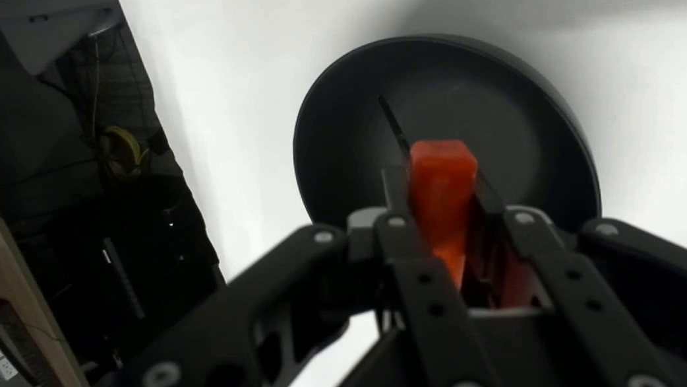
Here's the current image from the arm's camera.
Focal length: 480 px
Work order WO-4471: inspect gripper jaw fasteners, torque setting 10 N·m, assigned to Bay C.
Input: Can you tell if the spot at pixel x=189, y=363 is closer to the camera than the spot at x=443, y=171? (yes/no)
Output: yes
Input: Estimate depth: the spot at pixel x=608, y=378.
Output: 3 inches
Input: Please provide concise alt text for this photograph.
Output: A robotic gripper holds a reddish-orange object above a black bowl on a white surface.
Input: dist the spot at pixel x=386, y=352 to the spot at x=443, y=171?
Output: 3 inches
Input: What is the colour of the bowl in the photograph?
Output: The bowl is black.
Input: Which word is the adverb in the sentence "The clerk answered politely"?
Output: Politely
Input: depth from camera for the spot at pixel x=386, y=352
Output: 3 inches
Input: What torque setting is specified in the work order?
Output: 10 N·m
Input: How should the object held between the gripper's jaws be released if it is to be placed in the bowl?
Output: Lower it gently before releasing
